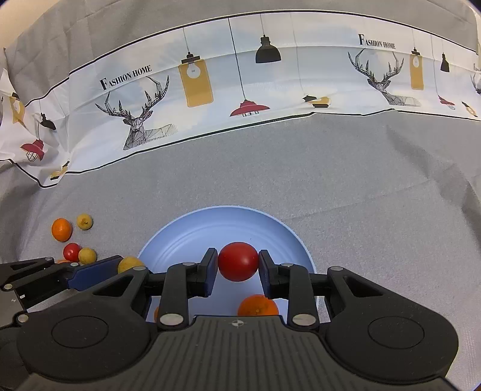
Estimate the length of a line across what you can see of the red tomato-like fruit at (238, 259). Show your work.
True span ~ 2.5 cm
Edge pixels: (238, 241), (238, 281)
Span in the image = 281 - 241 = 40 px
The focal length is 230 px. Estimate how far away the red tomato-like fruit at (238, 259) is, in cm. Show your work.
Distance = focal length * true span / span in the image = 230 * 2.5 / 40 = 14.4 cm
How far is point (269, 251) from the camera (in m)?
0.247
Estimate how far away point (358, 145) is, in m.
0.332
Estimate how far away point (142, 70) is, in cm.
41.2
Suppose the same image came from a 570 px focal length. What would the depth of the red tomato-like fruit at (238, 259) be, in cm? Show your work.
Distance = focal length * true span / span in the image = 570 * 2.5 / 40 = 35.6 cm
